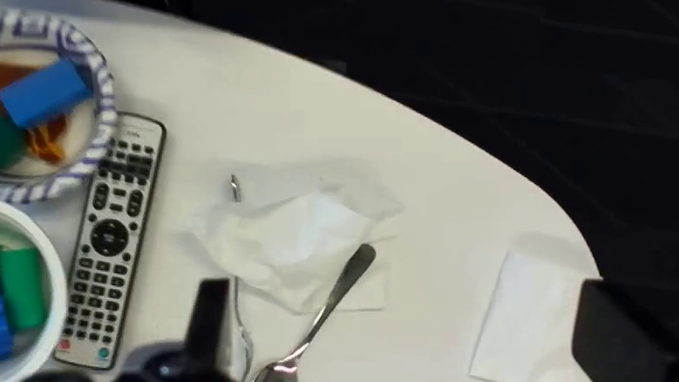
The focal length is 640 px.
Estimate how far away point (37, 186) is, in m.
0.494
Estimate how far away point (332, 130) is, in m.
0.539
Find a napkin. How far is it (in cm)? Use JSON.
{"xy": [522, 353], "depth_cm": 55.0}
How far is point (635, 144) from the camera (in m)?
1.333
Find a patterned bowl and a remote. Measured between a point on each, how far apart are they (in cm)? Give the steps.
Patterned bowl: at (15, 39), depth ≈ 50.8 cm
Remote: at (119, 194), depth ≈ 51.0 cm
Gap in the image plane ≈ 14.8 cm
Depth gap = 51.0 - 50.8 = 0.2 cm
Distance = sqrt(gap in the image plane^2 + depth gap^2) = sqrt(14.8^2 + 0.2^2) = 14.8 cm
